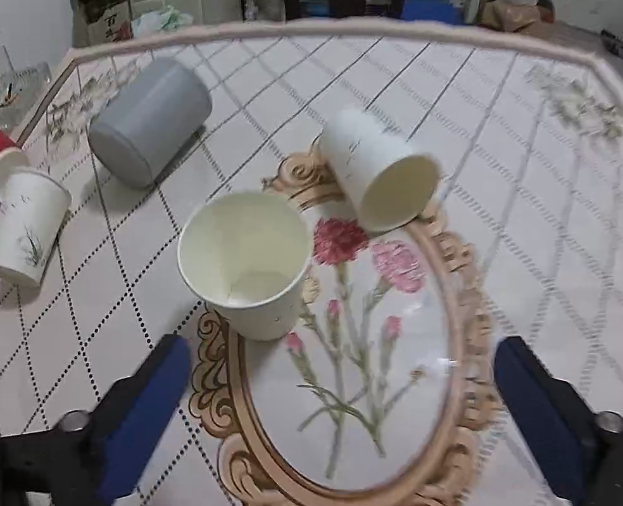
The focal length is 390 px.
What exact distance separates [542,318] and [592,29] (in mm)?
2923

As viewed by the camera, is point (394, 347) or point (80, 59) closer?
point (394, 347)

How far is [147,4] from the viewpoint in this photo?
1.037 meters

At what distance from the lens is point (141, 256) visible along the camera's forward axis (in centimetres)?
30.7

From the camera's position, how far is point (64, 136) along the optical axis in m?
0.396

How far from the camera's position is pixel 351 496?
0.696 feet

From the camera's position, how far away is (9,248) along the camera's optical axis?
25.5 centimetres

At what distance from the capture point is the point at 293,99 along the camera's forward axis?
40.0cm

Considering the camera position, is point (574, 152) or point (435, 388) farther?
point (574, 152)

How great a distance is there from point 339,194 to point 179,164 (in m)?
0.159

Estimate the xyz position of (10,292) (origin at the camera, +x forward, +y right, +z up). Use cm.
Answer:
(29.1, -28.9, -4.2)

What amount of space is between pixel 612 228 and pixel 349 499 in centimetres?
34.2

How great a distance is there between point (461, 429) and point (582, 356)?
11.8 cm

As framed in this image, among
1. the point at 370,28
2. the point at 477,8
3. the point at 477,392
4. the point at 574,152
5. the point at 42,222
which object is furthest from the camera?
the point at 477,8

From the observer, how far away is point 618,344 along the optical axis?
0.806 ft

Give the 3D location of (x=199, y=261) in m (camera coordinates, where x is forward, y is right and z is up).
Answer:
(0.231, -0.068, -0.005)

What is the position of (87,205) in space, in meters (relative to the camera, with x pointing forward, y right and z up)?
(0.338, -0.222, 0.043)

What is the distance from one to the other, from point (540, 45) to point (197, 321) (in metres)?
0.613

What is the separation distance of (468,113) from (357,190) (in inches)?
8.24

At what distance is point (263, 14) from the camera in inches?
76.57

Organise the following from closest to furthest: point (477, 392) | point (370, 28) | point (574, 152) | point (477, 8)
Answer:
point (477, 392)
point (574, 152)
point (370, 28)
point (477, 8)

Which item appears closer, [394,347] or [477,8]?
[394,347]

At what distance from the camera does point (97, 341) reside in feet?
0.884
